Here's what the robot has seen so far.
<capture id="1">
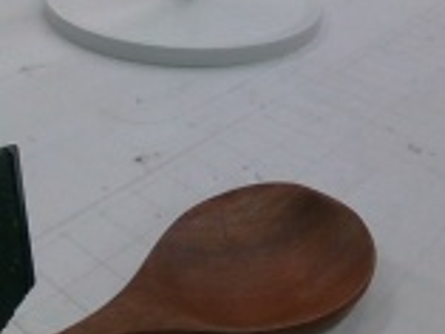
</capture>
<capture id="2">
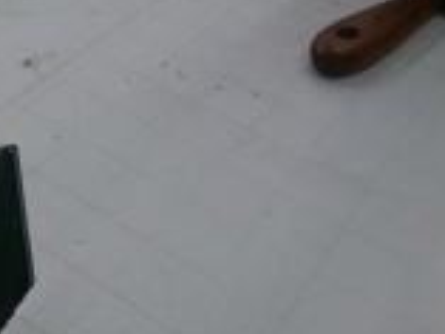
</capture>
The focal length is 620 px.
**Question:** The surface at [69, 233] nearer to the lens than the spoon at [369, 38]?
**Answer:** Yes

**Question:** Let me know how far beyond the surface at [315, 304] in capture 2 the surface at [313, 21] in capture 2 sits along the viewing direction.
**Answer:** 3.8 inches

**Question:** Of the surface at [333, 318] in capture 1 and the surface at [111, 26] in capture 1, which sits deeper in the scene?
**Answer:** The surface at [111, 26] in capture 1

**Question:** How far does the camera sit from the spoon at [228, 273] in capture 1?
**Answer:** 9.2 inches

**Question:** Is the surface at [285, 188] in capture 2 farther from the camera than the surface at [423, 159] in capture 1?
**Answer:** No

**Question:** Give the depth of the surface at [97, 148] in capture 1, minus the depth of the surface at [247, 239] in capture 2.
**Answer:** 4.8 inches

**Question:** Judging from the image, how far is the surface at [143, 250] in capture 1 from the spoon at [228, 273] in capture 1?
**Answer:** 1.6 inches

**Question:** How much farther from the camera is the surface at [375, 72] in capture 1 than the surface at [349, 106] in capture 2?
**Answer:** 6.5 inches

